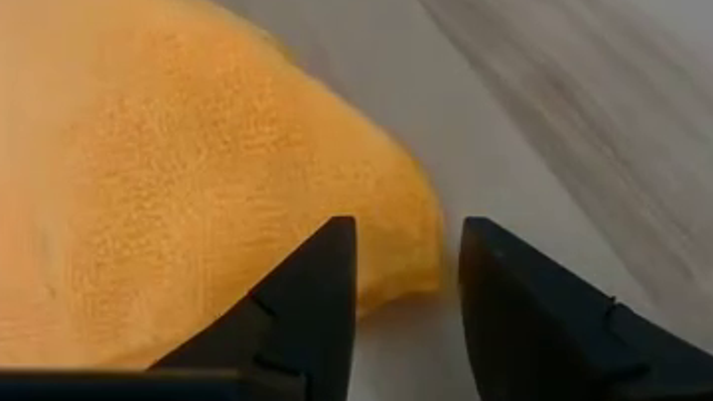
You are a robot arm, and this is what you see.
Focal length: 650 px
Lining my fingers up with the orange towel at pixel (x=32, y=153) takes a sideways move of 8.5 centimetres to the left.
